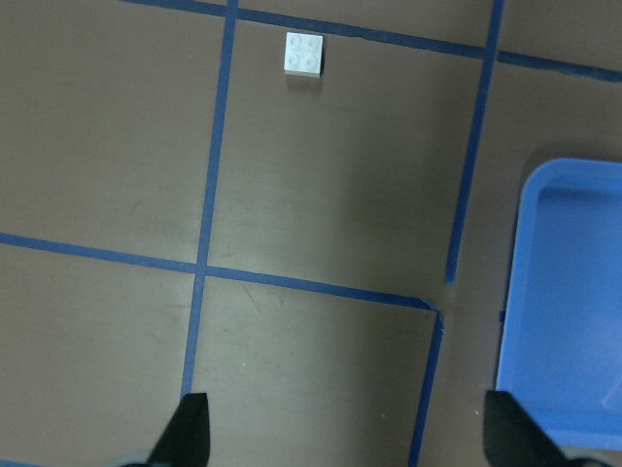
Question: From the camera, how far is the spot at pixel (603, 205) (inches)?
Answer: Roughly 15.5 in.

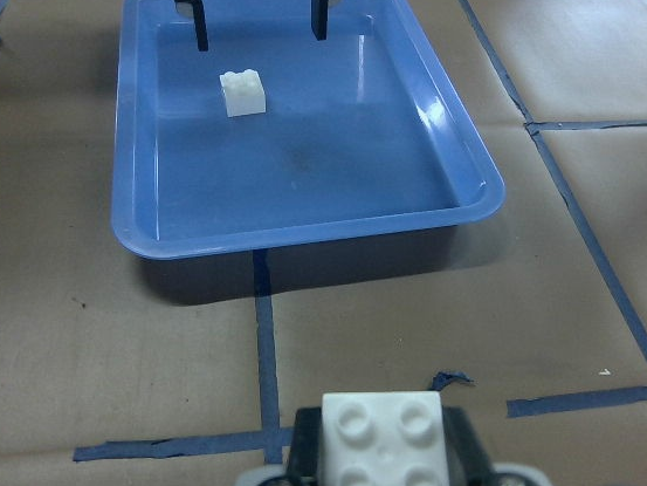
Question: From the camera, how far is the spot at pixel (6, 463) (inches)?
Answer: Roughly 11.1 in.

